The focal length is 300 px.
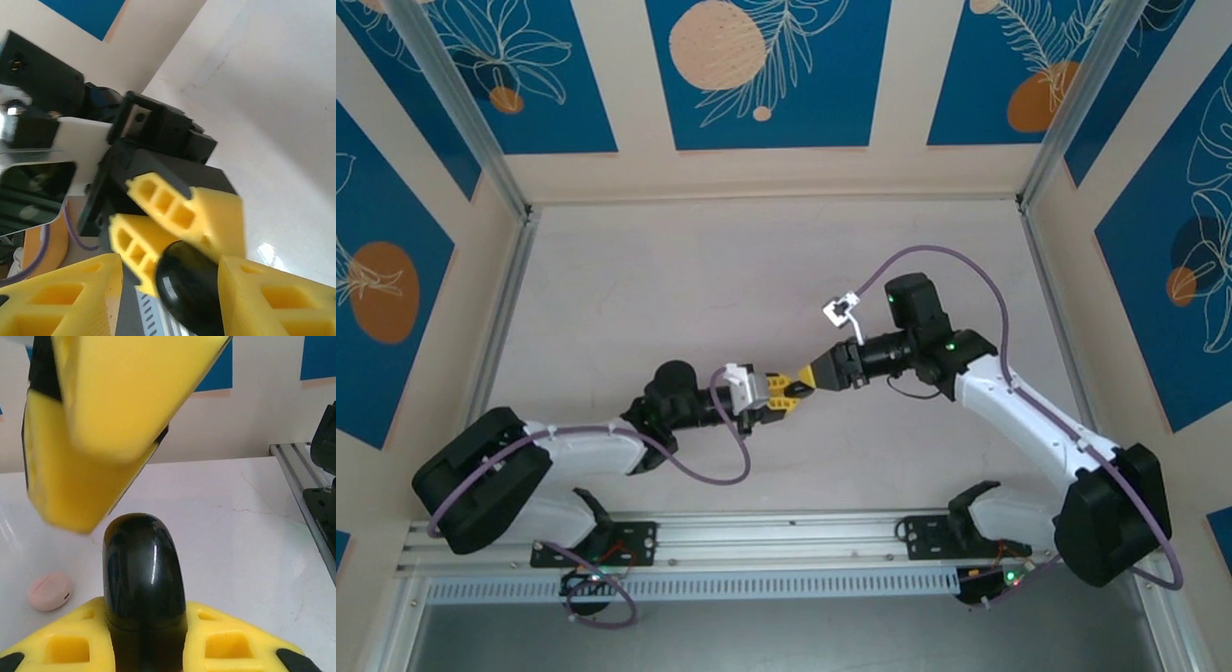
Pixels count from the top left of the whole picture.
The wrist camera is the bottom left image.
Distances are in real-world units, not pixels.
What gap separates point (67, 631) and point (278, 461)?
0.573 m

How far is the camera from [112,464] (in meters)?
0.072

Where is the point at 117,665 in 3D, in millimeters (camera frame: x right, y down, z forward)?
(-12, 39, 71)

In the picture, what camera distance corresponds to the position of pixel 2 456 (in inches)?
29.02

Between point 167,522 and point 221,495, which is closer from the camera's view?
point 167,522

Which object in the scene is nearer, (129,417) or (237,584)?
(129,417)

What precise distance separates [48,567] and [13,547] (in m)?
0.092

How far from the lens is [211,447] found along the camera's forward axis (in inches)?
26.21

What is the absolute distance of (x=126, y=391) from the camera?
62mm

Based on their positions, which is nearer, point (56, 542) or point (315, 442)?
point (315, 442)

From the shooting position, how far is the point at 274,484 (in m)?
0.504

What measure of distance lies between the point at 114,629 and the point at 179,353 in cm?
6.3

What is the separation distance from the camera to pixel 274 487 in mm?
495

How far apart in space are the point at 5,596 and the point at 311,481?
1.575 ft

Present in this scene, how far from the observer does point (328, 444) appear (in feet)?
1.043

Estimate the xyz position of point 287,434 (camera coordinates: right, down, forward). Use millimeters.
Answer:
(247, -146, 637)

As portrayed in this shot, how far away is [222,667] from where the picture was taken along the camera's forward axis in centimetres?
5.8

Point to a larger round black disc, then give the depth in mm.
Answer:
[144, 585], 68 mm

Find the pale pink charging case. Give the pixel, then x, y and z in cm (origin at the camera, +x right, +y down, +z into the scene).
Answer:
[51, 592], at (-12.8, 9.7, 31.6)
